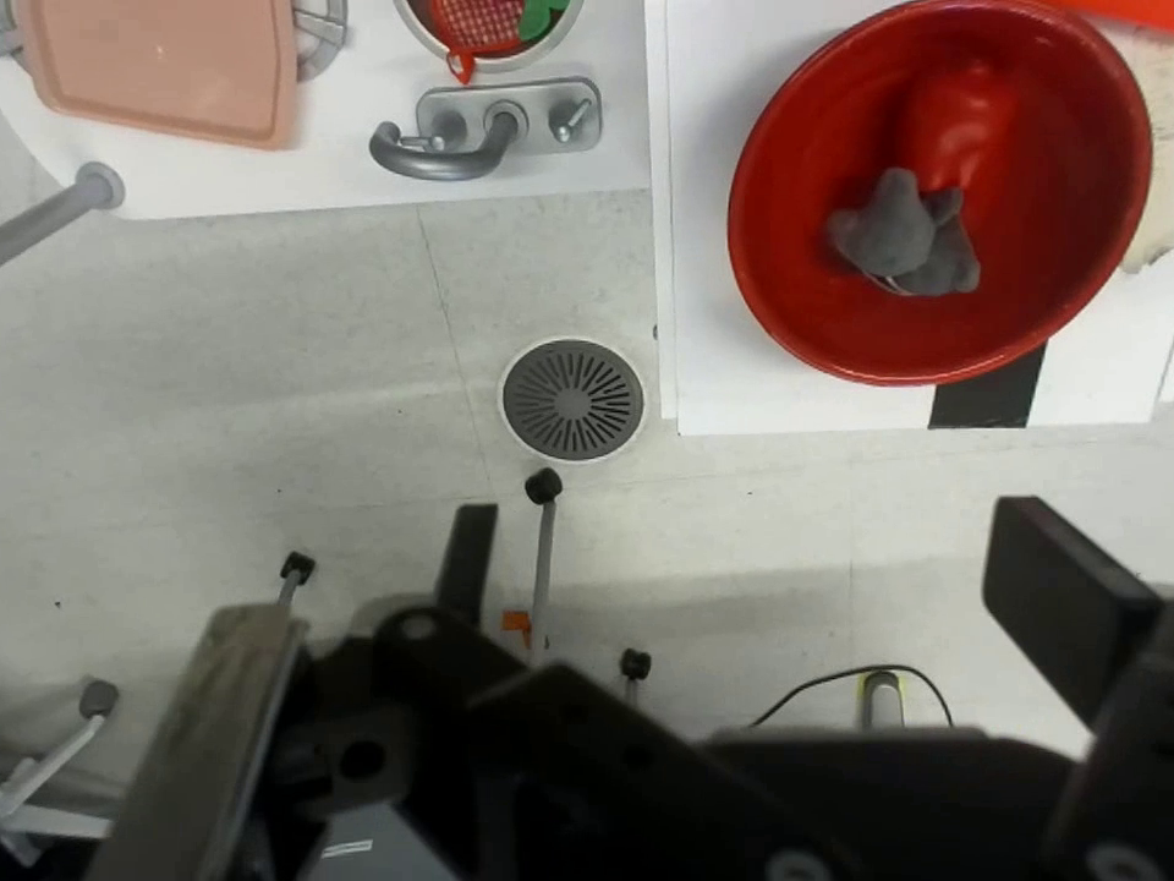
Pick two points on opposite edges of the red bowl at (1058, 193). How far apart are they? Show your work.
True span ≈ 16.0 cm
Edges: (731, 192), (1146, 192)
Span in the image = 1146 − 731 = 415 px
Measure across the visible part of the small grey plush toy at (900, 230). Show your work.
True span ≈ 5.9 cm
Edges: (849, 210), (977, 260)
Span in the image = √((977 − 849)² + (260 − 210)²) = 137 px
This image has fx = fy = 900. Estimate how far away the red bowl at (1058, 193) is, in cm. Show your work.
Depth = focal length × true span / span in the image = 900 × 16.0 / 415 = 34.7 cm
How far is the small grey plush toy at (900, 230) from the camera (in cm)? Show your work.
Depth = focal length × true span / span in the image = 900 × 5.9 / 137 = 38.8 cm
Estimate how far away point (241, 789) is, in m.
0.086
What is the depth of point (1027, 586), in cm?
14.8
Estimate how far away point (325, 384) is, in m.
1.513
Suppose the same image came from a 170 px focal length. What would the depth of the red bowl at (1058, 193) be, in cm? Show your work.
Depth = focal length × true span / span in the image = 170 × 16.0 / 415 = 6.6 cm
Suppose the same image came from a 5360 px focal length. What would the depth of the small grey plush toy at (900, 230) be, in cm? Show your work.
Depth = focal length × true span / span in the image = 5360 × 5.9 / 137 = 230.8 cm
